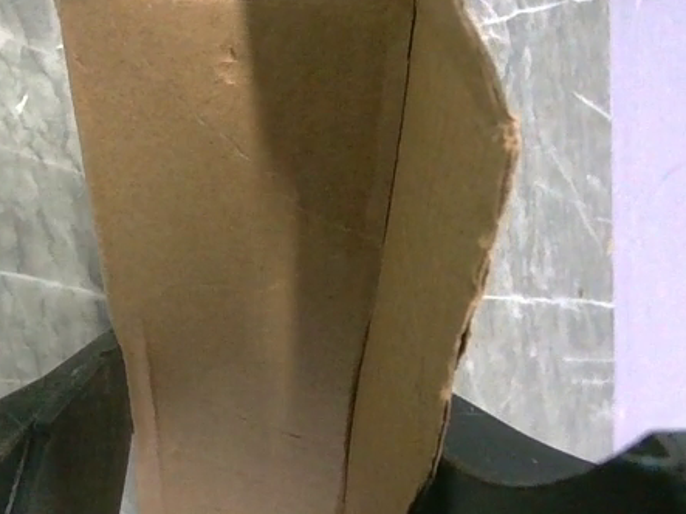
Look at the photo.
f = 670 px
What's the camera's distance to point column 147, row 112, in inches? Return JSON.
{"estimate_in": 3.7}
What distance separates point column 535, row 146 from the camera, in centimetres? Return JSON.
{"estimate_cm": 45.7}
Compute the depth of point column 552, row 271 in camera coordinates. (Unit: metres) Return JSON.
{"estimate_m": 0.486}
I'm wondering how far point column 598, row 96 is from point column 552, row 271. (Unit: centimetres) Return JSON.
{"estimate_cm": 14.3}
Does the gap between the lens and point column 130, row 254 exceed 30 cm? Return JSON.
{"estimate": false}
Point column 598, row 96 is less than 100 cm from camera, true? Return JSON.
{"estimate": true}
